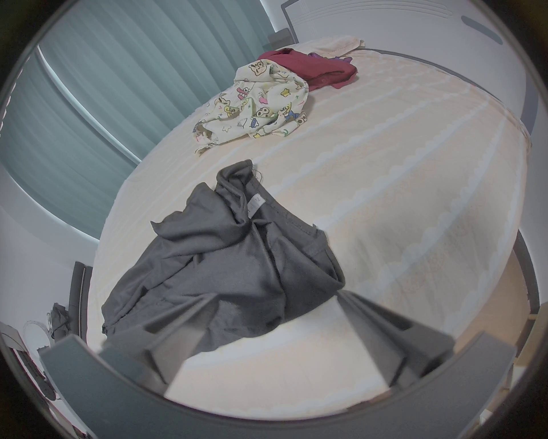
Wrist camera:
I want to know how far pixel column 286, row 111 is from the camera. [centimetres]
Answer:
Depth: 22.8 cm.
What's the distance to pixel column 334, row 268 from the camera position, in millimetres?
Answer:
121 mm or so.
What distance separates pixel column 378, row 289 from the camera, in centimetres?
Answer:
I'd estimate 10.3 cm.
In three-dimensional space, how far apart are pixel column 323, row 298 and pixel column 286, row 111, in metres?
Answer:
It comes to 0.283 m.
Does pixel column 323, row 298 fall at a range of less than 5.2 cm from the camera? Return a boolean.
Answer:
False
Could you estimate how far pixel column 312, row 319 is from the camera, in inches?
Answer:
4.4 in, roughly.
